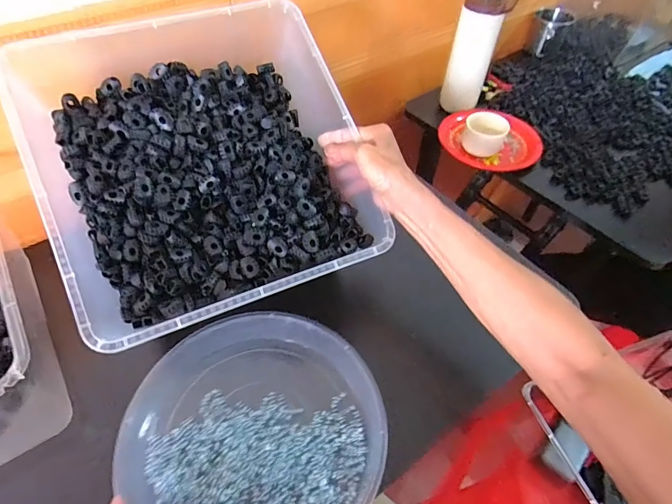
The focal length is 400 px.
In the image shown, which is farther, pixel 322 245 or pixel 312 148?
pixel 312 148

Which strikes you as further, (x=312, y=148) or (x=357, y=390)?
(x=312, y=148)

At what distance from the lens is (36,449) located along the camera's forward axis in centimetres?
39.5

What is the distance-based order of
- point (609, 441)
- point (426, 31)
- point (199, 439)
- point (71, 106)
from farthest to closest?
point (426, 31)
point (71, 106)
point (199, 439)
point (609, 441)

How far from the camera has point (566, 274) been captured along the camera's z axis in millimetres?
919

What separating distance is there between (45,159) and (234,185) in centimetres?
17.6

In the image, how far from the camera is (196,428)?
39.0 cm

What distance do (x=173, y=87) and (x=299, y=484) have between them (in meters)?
0.43

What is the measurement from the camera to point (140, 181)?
1.284 ft

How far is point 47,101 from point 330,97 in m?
0.30

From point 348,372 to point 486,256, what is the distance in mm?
180

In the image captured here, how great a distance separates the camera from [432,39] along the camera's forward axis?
77.1cm

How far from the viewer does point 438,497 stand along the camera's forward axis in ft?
3.13

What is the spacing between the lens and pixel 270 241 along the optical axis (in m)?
0.41

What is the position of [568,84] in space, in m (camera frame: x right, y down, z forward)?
(0.419, -0.303, 0.737)

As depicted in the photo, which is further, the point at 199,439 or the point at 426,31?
the point at 426,31

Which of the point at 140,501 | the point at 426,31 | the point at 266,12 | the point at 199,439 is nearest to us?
the point at 140,501

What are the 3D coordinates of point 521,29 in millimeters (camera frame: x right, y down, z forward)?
(405, -488, 890)

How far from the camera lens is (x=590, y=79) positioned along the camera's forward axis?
2.437 feet

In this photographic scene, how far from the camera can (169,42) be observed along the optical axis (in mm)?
474

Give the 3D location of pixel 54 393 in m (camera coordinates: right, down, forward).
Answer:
(-0.288, 0.144, 0.404)

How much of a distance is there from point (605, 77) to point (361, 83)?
45.4cm

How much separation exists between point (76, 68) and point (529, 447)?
81.4cm
